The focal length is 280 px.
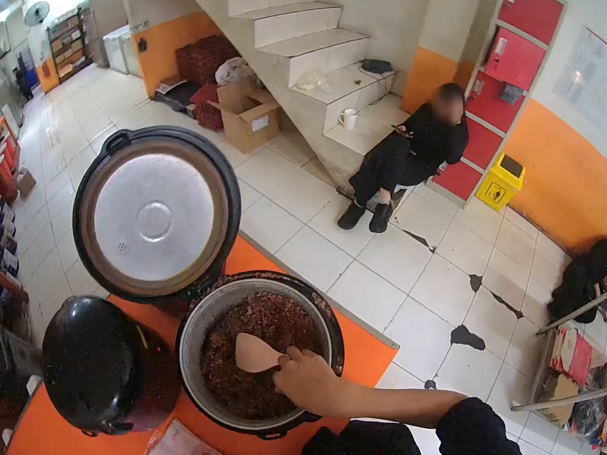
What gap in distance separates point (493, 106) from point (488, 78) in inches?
7.68

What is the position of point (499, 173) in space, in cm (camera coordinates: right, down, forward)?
(144.0, -42.7, 166.1)

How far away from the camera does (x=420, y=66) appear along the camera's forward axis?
1.307 meters

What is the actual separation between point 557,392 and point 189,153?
1.983m

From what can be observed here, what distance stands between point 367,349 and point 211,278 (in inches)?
13.93

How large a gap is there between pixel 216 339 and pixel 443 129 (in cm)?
150.3

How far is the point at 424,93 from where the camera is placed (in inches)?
55.66

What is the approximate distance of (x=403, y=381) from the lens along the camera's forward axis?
122.6cm

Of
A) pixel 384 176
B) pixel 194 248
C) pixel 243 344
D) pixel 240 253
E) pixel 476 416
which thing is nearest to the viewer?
pixel 476 416

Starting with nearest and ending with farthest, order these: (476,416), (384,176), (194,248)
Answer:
1. (476,416)
2. (194,248)
3. (384,176)

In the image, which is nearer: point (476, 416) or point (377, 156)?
point (476, 416)

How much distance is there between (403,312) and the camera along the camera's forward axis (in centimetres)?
146.3

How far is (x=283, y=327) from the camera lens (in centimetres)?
45.7

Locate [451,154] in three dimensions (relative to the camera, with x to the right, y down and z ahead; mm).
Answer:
(879, -453, 1457)

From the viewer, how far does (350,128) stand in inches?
67.17

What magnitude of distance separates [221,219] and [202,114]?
86.96 inches

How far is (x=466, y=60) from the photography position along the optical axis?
53.01 inches

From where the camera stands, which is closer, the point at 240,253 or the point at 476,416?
the point at 476,416

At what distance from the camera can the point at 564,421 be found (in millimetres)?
767

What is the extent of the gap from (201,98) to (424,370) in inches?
105.70

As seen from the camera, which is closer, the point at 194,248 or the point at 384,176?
the point at 194,248

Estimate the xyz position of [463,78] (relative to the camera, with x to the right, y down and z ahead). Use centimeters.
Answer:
(99.6, -99.3, 138.8)

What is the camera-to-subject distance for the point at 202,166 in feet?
1.267
